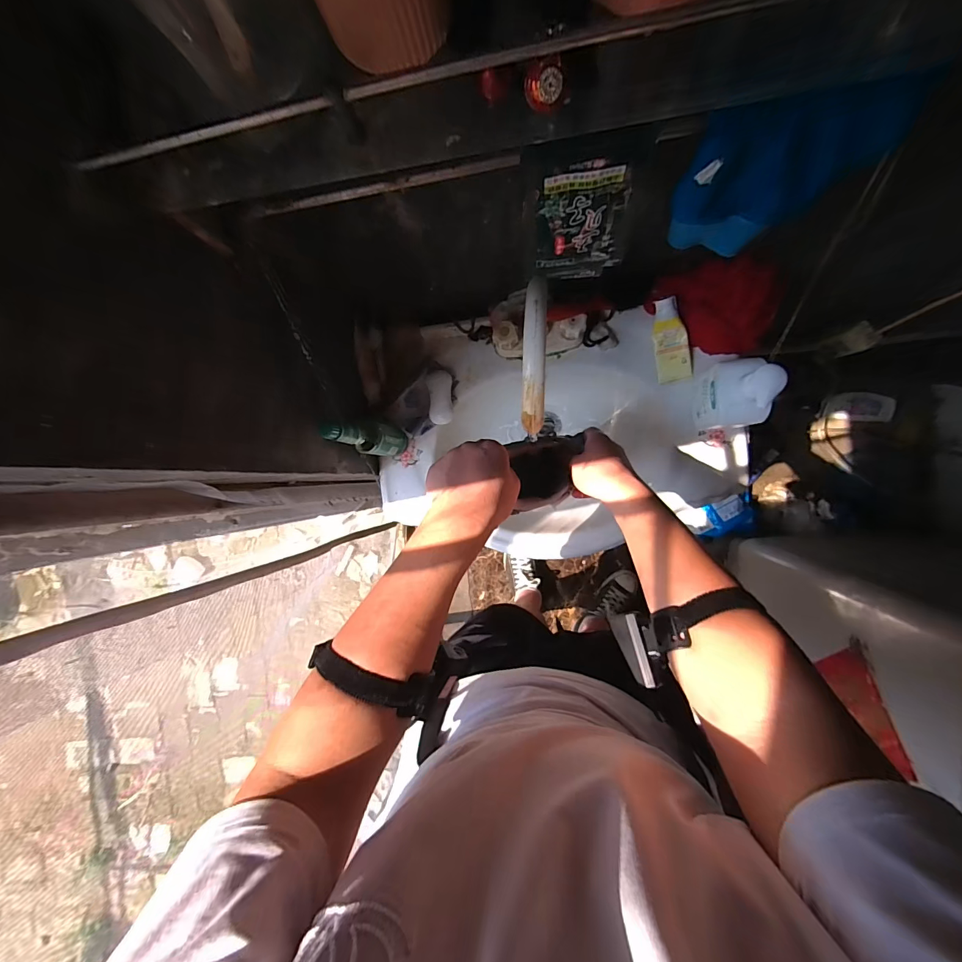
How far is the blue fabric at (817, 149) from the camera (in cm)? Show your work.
Endpoints: (671, 247), (937, 70)
Physical span: about 22.2 cm
Span in pixels = sqrt((937 - 671)^2 + (247 - 70)^2) = 320 px
Focal length: about 410 px
Distance from the camera = focal length * physical span / span in pixels = 410 * 22.2 / 320 = 28.4 cm
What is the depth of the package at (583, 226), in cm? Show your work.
Endpoints: (583, 161), (583, 278)
Physical span: about 9.3 cm
Span in pixels = 278 - 161 = 117 px
Distance from the camera = focal length * physical span / span in pixels = 410 * 9.3 / 117 = 32.6 cm
